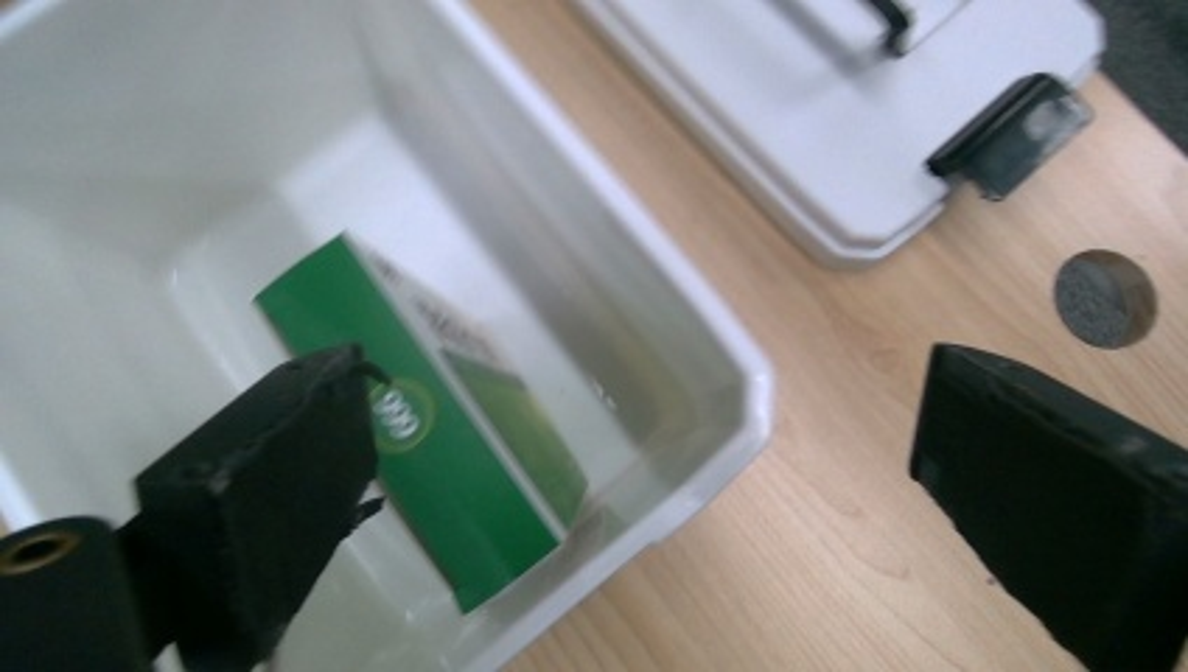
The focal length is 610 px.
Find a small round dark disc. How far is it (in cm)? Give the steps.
Location: (1105, 298)
Edge pixels: (1066, 261), (1144, 338)
Apparent size = √((1144 − 1066)² + (338 − 261)²) = 110 px
Physical size ≈ 5.0 cm
Depth = focal length × physical size ÷ apparent size = 610 × 5.0 ÷ 110 = 27.7 cm
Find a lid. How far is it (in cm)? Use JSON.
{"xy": [841, 127], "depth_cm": 27.6}
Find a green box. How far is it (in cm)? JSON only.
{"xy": [421, 432], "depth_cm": 14.1}
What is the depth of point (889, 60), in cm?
28.2
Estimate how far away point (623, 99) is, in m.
0.31
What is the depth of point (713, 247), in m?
0.30
